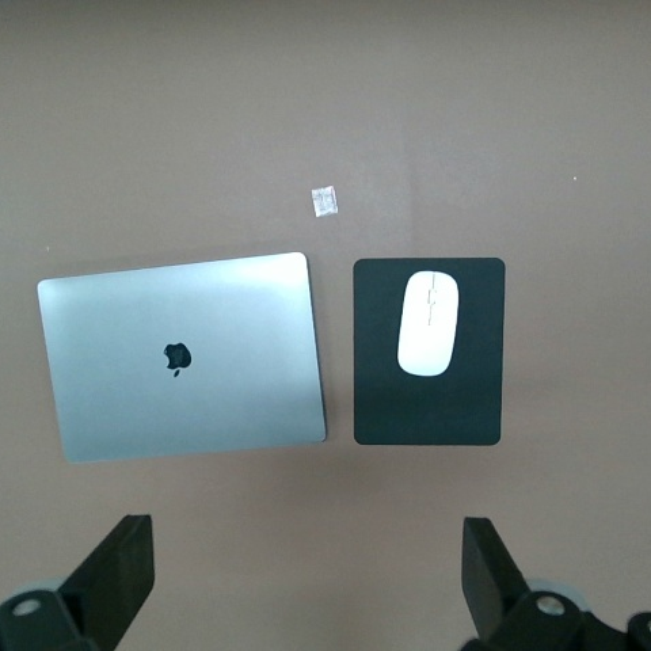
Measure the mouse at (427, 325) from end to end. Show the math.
True span ≈ 11.6 cm
Endpoints: (421, 376), (434, 271)
Span in the image = √((434 − 421)² + (376 − 271)²) = 106 px
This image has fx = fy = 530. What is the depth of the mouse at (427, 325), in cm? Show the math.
Distance from the camera = focal length × true span / span in the image = 530 × 11.6 / 106 = 58.0 cm
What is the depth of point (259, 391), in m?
0.580
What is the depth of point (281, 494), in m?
0.604
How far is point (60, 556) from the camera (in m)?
0.627
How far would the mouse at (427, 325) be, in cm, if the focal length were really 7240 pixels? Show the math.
Distance from the camera = focal length × true span / span in the image = 7240 × 11.6 / 106 = 792.3 cm
